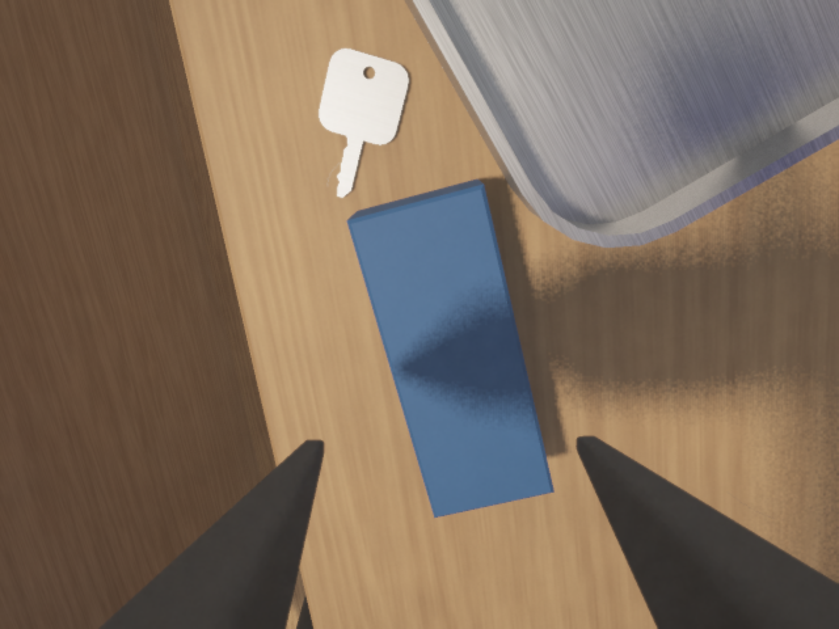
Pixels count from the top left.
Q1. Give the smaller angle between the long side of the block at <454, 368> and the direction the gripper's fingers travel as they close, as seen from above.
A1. 75°.

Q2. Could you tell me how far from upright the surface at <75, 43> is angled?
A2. 0°.

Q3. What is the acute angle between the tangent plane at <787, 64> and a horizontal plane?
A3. 0°.

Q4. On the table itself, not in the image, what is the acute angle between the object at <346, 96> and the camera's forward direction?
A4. 12°.

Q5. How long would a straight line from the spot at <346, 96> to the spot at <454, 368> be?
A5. 10cm.

